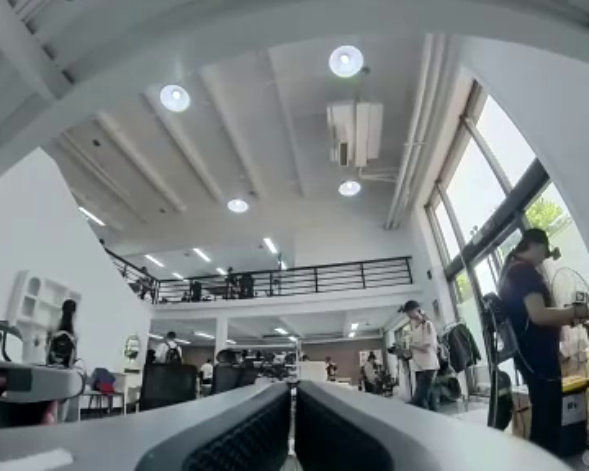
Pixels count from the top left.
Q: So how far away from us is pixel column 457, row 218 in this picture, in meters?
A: 4.393 m
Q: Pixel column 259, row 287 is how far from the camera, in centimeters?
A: 715.8 cm
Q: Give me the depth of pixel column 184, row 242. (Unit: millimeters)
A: 7612 mm
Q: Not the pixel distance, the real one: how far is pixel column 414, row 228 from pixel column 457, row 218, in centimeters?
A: 150.6 cm
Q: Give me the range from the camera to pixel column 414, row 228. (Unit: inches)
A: 231.5 in
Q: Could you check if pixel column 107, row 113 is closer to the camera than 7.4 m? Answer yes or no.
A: Yes
